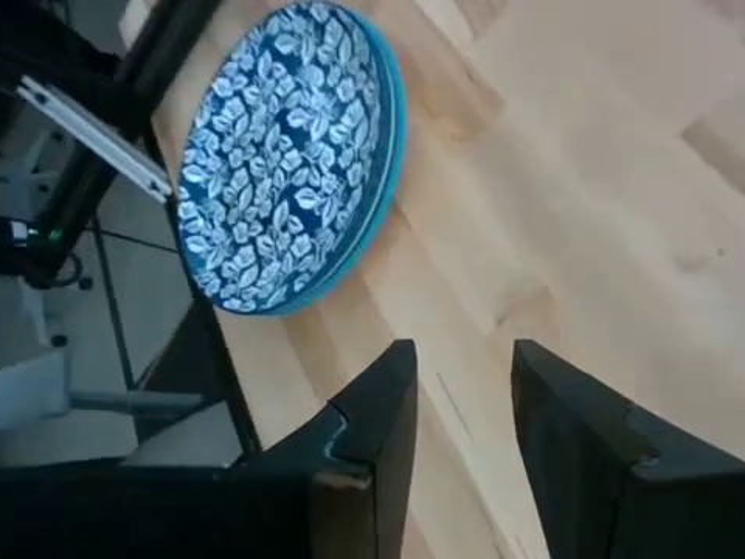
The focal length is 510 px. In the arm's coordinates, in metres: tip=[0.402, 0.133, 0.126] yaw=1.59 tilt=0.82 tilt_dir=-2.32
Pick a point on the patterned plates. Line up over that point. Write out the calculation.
Patterned plates: pixel (289, 156)
Going straight down, the gripper lands at: (652, 363)
Gap right in the picture ~ -0.213 m
Gap up in the picture ~ 0.136 m
Picture right, in the arm's axes = (cos(yaw), sin(yaw)) = (cos(1.59), sin(1.59)) = (-0.019, 1.000)
Picture up, in the arm's axes = (-sin(yaw), cos(yaw)) = (-1.000, -0.019)
Move = gap right * picture right + gap up * picture up = -0.213 * (-0.019, 1.000) + 0.136 * (-1.000, -0.019) = (-0.132, -0.216) m
New position = tip + move = (0.402, 0.133) + (-0.132, -0.216) = (0.270, -0.083) m
Length of the move = sqrt((-0.132)**2 + (-0.216)**2) = 0.253 m
Lined up before moving (within 0.02 m)? 0.253 >= 0.02, so no
